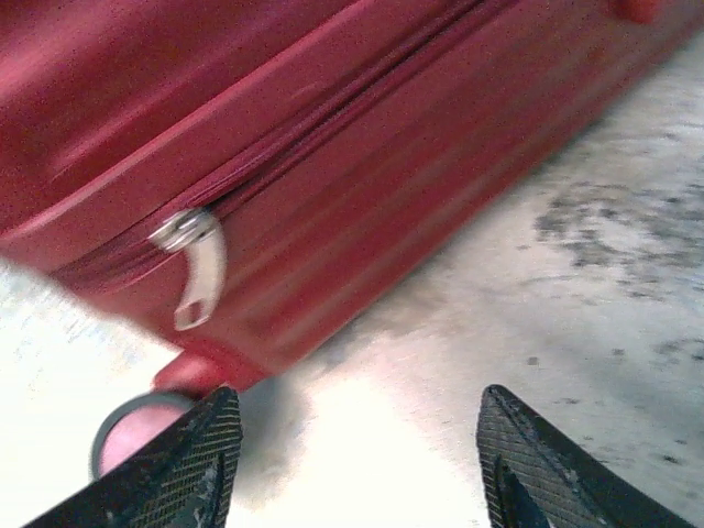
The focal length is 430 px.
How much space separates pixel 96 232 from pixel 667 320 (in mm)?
229

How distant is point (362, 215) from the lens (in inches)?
6.77

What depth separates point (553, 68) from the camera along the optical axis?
18.9 cm

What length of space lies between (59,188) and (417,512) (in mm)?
183

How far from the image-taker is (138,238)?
0.396 ft

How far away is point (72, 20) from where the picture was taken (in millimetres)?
94

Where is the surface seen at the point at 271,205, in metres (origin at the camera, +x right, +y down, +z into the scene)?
(-0.026, -0.018, 0.139)

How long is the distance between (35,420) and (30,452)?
0.022 metres

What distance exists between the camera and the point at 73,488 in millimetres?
253

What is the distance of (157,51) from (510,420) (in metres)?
0.111

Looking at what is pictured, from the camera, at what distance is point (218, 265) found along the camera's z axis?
138 mm

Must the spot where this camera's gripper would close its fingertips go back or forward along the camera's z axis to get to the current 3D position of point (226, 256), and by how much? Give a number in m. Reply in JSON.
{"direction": "forward", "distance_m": 0.045}

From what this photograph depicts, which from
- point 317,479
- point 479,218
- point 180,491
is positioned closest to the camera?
point 180,491

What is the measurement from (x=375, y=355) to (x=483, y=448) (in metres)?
0.143

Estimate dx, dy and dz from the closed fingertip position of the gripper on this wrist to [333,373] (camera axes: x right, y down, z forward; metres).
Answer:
(-0.011, 0.029, 0.140)

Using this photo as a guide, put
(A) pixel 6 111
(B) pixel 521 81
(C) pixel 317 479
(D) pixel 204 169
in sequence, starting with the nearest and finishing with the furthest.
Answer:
(A) pixel 6 111 < (D) pixel 204 169 < (B) pixel 521 81 < (C) pixel 317 479

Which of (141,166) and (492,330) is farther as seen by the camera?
(492,330)

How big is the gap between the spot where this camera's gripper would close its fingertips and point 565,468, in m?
0.046

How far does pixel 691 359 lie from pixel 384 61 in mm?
179

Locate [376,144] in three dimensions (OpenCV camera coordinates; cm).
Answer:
(0.9, -4.1, 15.2)

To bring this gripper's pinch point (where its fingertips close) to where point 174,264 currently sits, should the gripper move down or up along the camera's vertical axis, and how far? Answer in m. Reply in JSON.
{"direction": "up", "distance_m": 0.032}

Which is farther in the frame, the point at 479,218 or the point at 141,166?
the point at 479,218

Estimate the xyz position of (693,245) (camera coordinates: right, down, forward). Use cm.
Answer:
(16.6, -0.8, 20.8)

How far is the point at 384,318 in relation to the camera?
0.244 m

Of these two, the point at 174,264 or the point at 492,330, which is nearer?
the point at 174,264

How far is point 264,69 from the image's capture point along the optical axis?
115 millimetres

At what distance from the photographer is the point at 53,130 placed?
10.0cm
